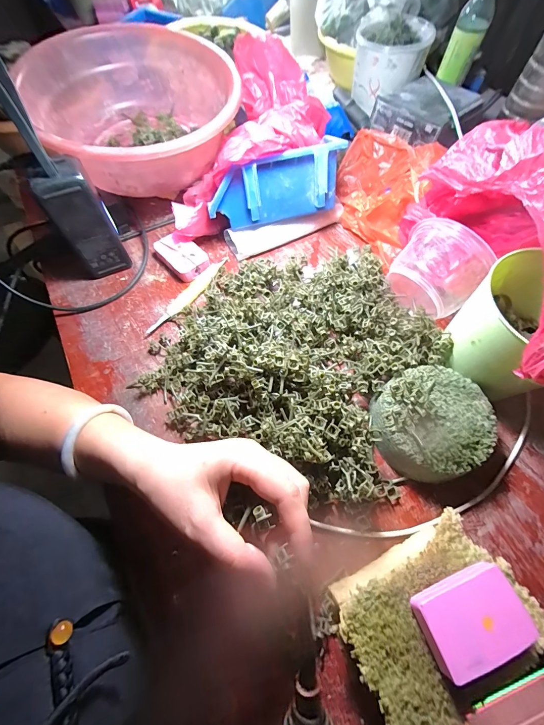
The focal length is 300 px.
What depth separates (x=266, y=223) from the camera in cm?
40.5

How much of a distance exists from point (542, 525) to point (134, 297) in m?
0.50

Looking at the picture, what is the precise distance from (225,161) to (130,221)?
7.24 inches

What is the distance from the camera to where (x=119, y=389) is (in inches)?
13.37

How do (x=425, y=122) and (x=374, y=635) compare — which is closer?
(x=374, y=635)

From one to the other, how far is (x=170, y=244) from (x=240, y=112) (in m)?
0.19

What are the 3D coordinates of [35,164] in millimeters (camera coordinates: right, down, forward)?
(-232, -194, 286)

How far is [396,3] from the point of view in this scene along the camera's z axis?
0.56 meters

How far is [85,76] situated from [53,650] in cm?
60.7

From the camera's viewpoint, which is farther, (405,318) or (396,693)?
(405,318)

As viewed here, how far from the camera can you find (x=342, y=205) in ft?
1.47

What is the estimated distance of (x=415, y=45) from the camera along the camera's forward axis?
18.25 inches

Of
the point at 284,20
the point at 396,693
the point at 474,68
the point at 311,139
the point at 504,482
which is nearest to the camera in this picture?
the point at 396,693

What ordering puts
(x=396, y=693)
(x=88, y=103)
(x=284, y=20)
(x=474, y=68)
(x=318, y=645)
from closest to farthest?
(x=396, y=693) < (x=318, y=645) < (x=88, y=103) < (x=474, y=68) < (x=284, y=20)

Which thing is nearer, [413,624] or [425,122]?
[413,624]

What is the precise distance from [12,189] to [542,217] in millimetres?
1744

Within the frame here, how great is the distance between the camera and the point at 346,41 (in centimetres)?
57.8

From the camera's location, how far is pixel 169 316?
37.3 cm

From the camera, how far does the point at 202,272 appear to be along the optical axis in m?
0.40

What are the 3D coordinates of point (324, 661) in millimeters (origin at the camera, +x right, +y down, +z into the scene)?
(41, 236, 245)

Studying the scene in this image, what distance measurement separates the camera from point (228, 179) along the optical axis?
0.35 metres

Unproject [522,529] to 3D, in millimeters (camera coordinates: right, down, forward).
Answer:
(229, 153, 284)

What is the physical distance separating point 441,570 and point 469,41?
76.0 cm
